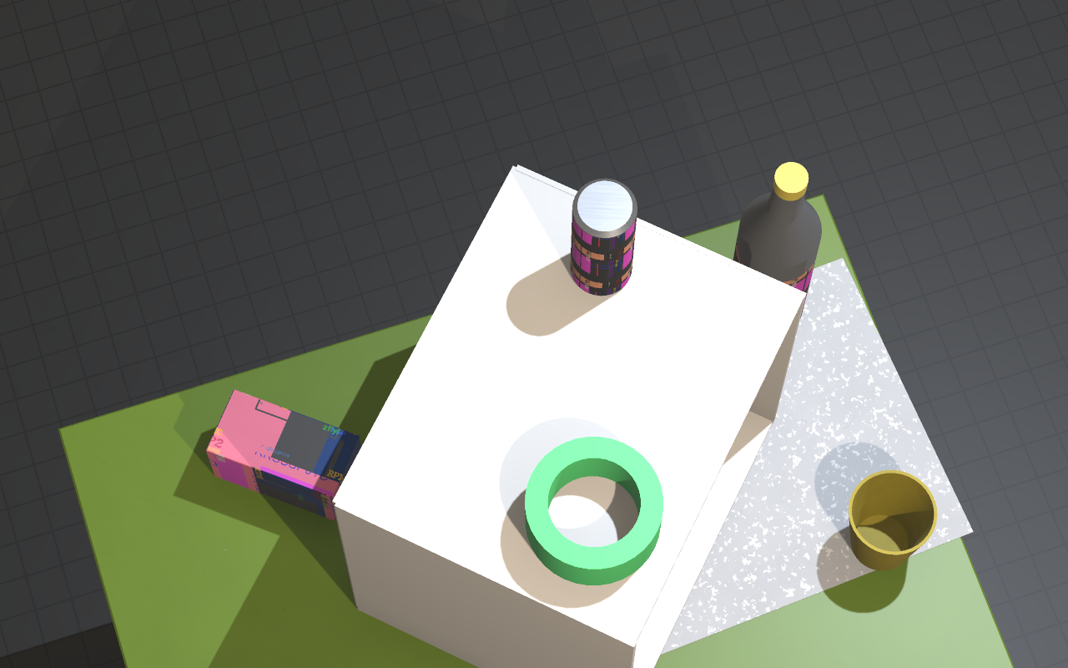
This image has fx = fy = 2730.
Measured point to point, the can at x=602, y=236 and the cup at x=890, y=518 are 0.5 m apart.
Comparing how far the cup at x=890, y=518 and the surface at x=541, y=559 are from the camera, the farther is the cup at x=890, y=518.
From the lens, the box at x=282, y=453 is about 2.5 m away.
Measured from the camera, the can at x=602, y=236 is 2.2 m away.
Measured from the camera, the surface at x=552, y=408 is 2.3 m away.
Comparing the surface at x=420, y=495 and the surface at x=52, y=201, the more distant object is the surface at x=52, y=201.
